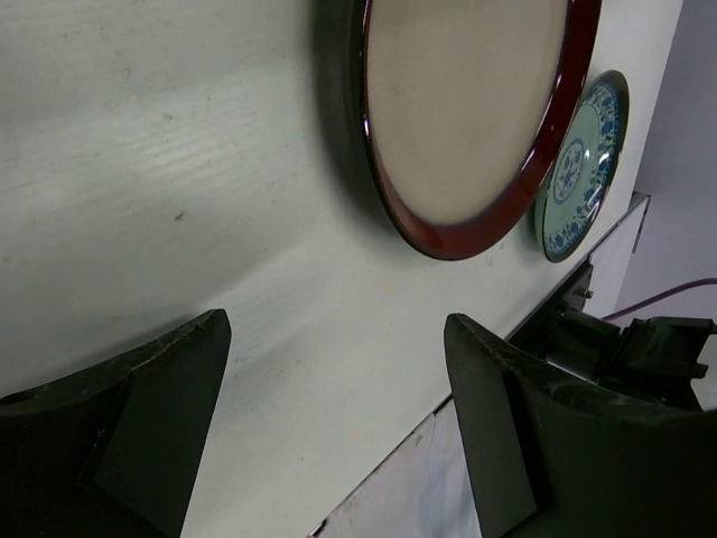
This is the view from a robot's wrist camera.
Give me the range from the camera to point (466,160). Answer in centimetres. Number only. 24.6
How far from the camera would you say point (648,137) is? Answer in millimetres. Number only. 557
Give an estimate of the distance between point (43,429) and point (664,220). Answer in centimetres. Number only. 72.4
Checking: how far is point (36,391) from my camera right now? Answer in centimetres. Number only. 8.1
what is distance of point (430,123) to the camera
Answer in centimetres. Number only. 21.2
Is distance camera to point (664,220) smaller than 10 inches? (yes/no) no
